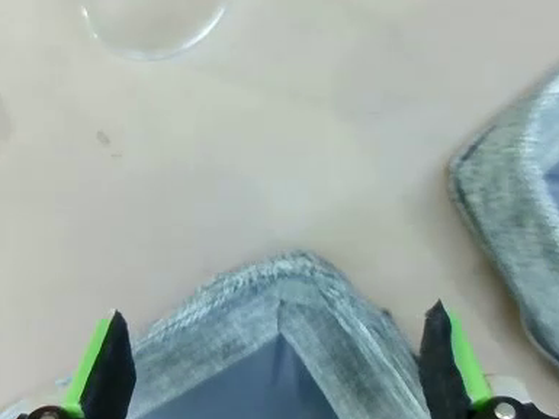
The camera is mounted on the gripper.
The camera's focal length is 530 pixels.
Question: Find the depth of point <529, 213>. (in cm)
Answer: Approximately 17.5 cm.

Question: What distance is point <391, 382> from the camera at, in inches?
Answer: 7.2 in or so.

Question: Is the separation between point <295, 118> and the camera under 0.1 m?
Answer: no

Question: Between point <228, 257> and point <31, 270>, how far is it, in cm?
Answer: The distance is about 11.5 cm.

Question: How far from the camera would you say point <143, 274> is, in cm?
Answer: The camera is 26.7 cm from point <143, 274>.

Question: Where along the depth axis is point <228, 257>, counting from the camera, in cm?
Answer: Its depth is about 26.3 cm.

